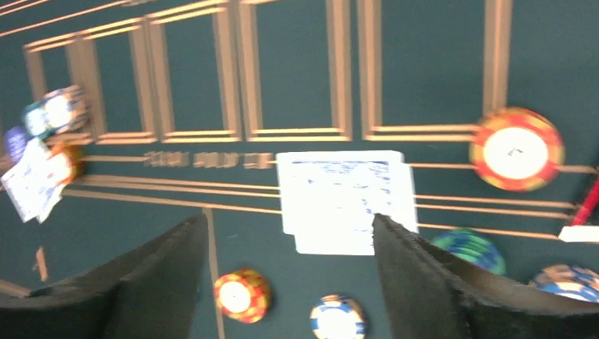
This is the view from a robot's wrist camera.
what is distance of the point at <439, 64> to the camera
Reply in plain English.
Roughly 8.7 inches.
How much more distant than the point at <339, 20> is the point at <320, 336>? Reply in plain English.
It's 1.6 inches deeper.
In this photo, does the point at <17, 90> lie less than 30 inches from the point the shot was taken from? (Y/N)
Y.
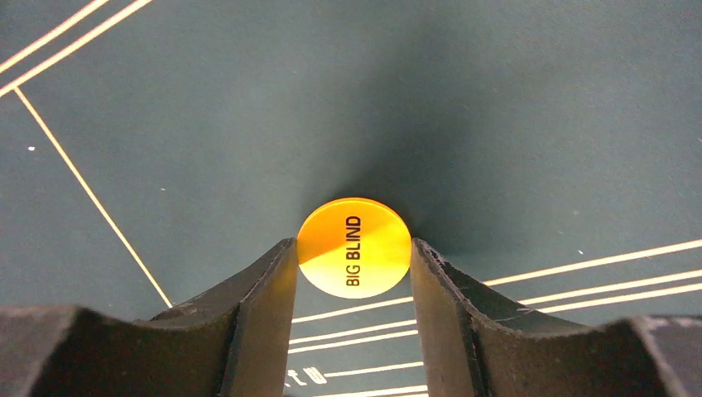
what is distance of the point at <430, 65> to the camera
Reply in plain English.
Roughly 4.7 inches.
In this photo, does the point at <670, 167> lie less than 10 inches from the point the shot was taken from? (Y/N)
Y.
